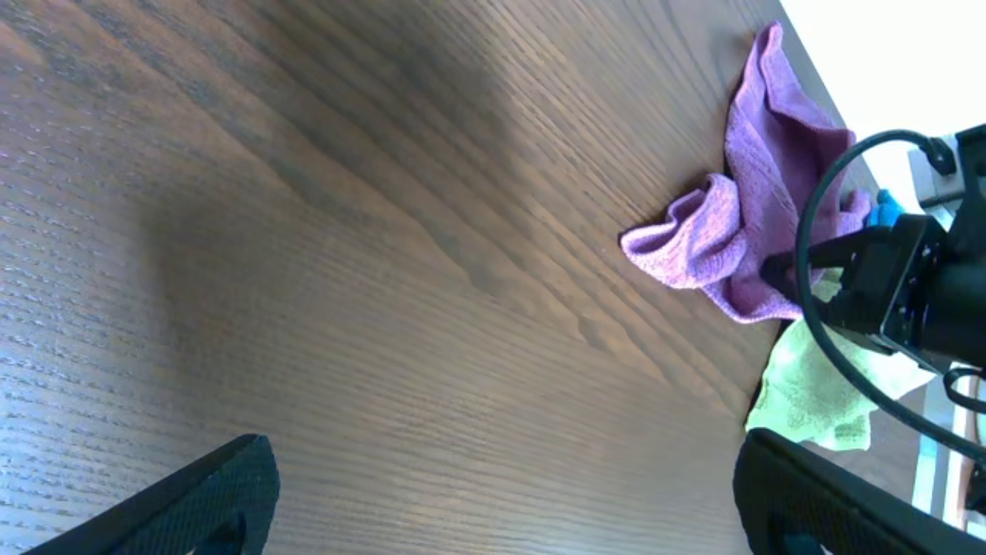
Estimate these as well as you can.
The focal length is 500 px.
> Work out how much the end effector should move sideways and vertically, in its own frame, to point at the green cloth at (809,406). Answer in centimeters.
To line the gripper up with the green cloth at (809,406) in its own frame, it should move 27.2 cm to the right and 21.8 cm down.
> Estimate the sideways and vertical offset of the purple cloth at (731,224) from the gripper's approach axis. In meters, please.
You'd move 0.166 m to the right and 0.050 m down.
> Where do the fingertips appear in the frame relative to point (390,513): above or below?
In the frame, the fingertips are above point (390,513).
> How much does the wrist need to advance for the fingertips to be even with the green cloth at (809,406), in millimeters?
It's 270 mm.
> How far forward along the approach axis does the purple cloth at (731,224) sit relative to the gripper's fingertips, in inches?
10.5 in forward.
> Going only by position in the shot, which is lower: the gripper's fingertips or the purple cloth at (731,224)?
In the shot, the gripper's fingertips appear lower than the purple cloth at (731,224).
